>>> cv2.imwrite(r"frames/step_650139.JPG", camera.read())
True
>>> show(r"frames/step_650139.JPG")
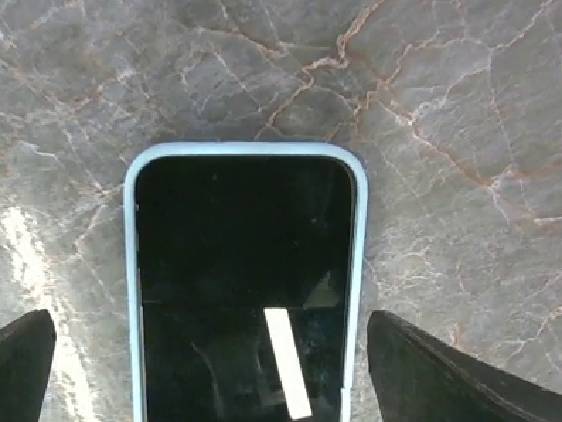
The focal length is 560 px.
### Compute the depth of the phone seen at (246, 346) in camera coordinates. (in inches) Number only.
7

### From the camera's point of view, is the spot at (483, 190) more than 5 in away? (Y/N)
Y.

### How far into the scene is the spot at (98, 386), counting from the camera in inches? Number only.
8

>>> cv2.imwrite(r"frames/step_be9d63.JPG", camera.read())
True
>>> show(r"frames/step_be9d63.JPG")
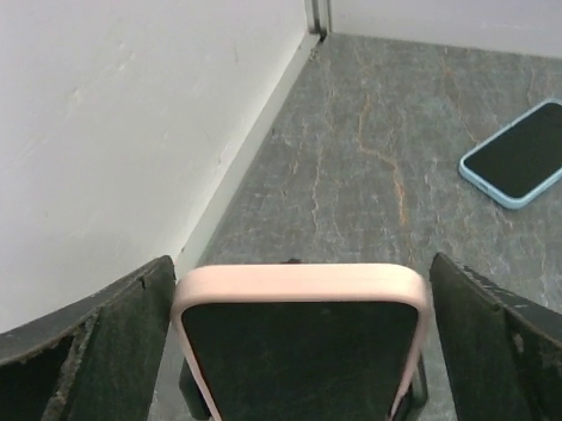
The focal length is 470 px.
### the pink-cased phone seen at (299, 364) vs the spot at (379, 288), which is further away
pink-cased phone seen at (299, 364)

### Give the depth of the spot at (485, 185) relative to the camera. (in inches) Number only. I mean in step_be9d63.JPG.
17

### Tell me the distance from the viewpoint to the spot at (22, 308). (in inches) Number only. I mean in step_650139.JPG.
7

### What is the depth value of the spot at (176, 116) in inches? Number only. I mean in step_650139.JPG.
7

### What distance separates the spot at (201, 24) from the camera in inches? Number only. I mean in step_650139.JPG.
7

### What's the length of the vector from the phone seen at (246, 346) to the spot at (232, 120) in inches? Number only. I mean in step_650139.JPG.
3

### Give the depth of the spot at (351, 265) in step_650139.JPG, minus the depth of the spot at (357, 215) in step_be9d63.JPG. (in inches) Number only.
-10

